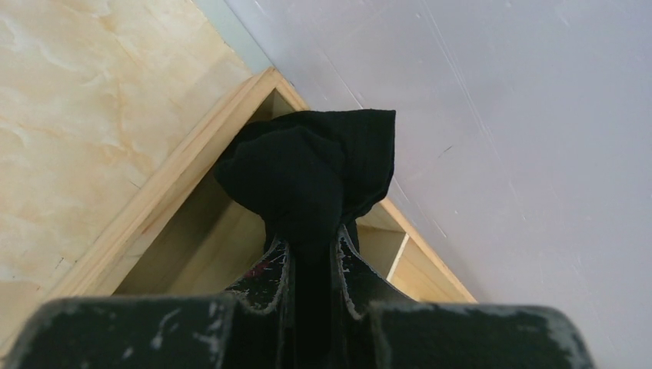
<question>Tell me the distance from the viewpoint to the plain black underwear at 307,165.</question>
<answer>Close to 12 centimeters.</answer>
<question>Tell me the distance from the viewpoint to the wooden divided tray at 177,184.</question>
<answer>Close to 11 centimeters.</answer>
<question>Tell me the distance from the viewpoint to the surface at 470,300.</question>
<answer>Close to 23 centimeters.</answer>
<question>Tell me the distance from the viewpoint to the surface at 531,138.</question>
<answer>Close to 16 centimeters.</answer>
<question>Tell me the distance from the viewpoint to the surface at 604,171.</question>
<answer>Close to 15 centimeters.</answer>
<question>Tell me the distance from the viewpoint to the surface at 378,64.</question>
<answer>Close to 17 centimeters.</answer>
